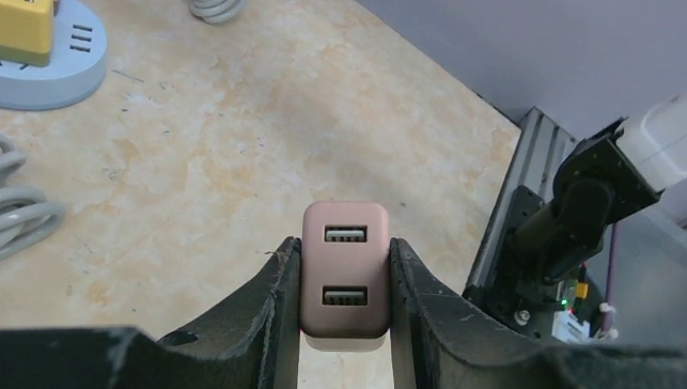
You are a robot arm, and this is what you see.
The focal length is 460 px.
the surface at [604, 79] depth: 63.0 cm
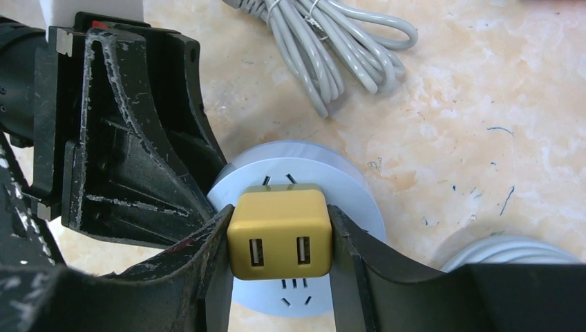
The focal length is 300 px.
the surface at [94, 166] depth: 13.7 cm
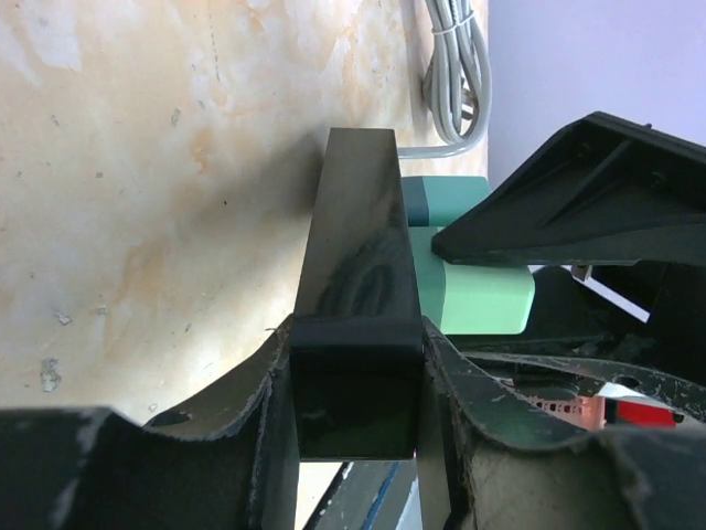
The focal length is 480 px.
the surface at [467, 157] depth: 51.8 cm
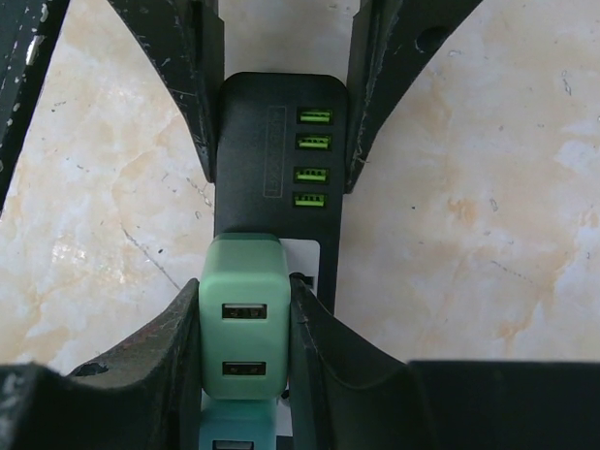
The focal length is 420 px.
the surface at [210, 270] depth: 11.5 cm
